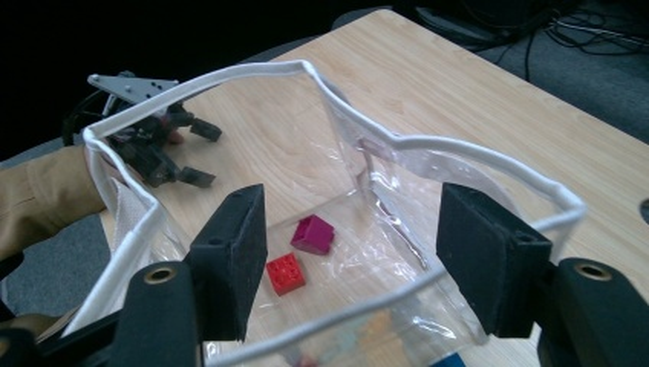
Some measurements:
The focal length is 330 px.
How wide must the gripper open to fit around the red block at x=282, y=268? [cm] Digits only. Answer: 2.9
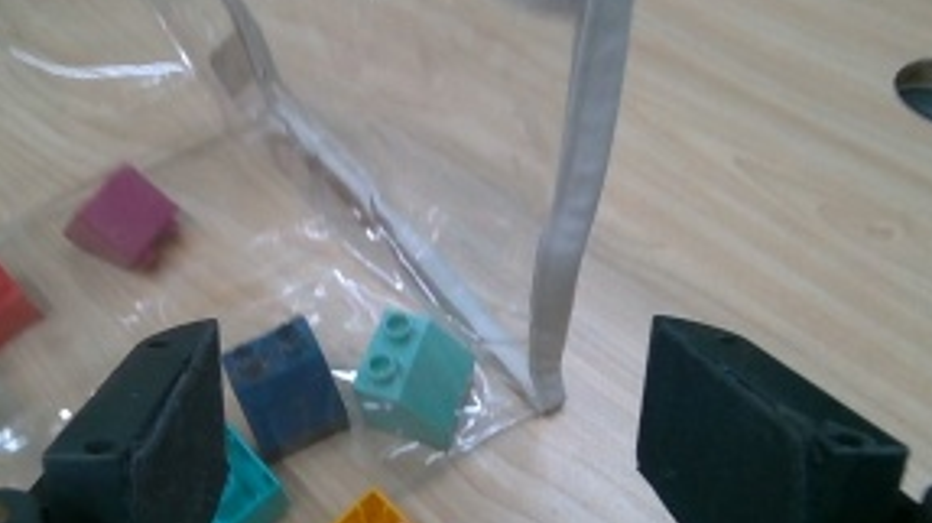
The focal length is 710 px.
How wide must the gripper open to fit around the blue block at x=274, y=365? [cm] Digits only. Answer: 3.0
